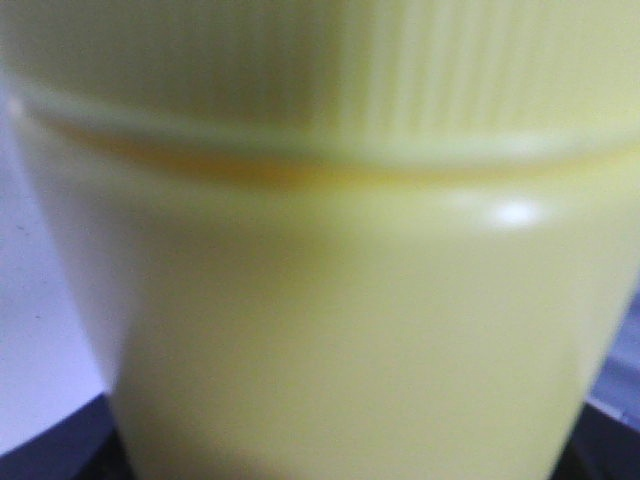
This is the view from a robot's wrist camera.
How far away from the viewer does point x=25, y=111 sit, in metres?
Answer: 0.075 metres
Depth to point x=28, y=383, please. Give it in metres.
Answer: 0.261 metres
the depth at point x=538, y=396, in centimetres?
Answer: 4.7 centimetres
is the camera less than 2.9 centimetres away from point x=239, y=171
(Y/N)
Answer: N
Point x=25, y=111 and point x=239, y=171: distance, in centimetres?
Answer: 4.9 centimetres
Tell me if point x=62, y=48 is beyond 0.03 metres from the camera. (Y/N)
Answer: Y
